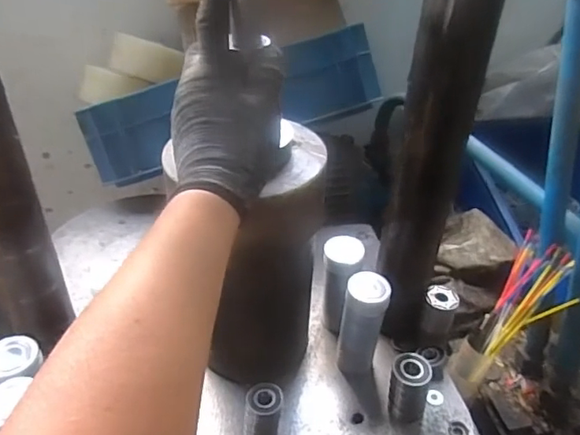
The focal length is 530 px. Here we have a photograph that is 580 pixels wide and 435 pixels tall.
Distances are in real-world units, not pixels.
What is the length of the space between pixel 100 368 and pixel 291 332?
35.5 cm

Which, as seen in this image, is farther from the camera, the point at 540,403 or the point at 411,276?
the point at 540,403

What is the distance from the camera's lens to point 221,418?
561 mm

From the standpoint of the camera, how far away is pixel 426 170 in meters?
0.501

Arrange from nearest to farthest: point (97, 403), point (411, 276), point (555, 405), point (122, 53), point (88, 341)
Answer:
point (97, 403), point (88, 341), point (411, 276), point (555, 405), point (122, 53)

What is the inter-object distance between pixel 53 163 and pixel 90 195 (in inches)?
3.65

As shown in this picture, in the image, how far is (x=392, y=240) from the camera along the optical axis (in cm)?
56.9

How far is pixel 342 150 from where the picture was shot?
0.994m

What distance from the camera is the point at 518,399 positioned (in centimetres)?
66.9

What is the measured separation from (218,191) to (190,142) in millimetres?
53

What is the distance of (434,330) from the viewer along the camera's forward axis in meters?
0.604

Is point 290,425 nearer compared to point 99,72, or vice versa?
point 290,425

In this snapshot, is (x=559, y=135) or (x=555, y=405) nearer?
(x=559, y=135)

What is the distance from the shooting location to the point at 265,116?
0.378 m

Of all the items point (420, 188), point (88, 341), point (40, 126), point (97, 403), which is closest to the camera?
point (97, 403)

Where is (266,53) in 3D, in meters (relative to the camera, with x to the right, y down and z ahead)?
(-0.018, -0.126, 0.404)

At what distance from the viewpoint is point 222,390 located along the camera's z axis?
0.576 meters

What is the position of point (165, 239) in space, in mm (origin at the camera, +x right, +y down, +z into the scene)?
(-73, 13, 311)

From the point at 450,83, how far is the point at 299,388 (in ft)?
1.160

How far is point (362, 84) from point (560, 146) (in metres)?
0.286

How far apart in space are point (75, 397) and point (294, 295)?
0.343 metres

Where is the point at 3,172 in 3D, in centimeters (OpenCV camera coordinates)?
(-23.0, -3.6, 42.3)

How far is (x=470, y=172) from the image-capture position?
40.93 inches
